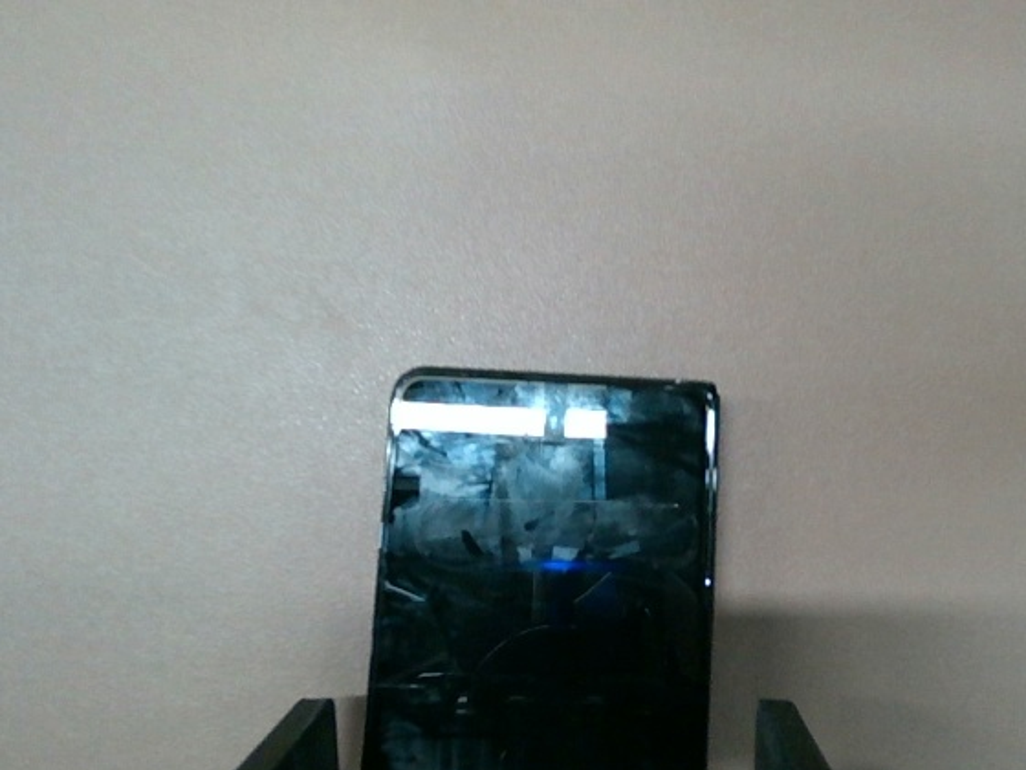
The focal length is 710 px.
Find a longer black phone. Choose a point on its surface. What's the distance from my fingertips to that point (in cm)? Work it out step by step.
Where the fingertips would meet: at (547, 716), depth ≈ 16.4 cm
Longer black phone: at (546, 607), depth ≈ 14.7 cm
Ahead = object depth − fingertip depth = 14.7 − 16.4 = -1.7 cm
Right of the fingertips ≈ 0.1 cm
Down from the fingertips ≈ -2.9 cm
Total distance = √(ahead² + right² + down²) = √((-1.7)² + 0.1² + (-2.9)²) = 3.4 cm
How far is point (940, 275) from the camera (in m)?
0.167
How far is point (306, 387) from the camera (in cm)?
16.1
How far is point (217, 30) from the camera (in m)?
0.167
